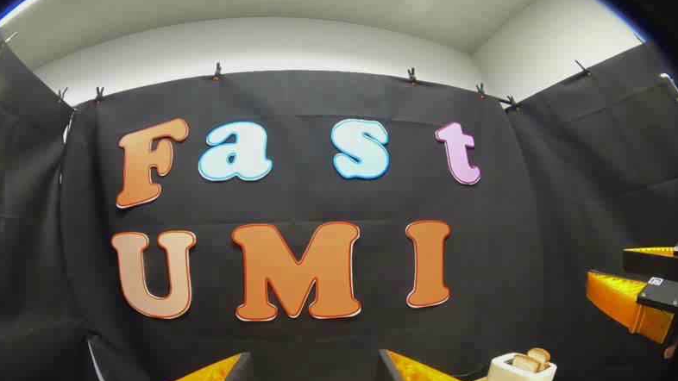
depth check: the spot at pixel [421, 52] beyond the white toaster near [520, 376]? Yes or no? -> yes
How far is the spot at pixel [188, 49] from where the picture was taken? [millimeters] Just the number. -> 979
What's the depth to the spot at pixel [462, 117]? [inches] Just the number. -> 37.7
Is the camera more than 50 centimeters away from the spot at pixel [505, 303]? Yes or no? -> yes
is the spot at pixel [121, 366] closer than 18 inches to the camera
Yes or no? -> no
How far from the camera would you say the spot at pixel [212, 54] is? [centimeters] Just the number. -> 98.9
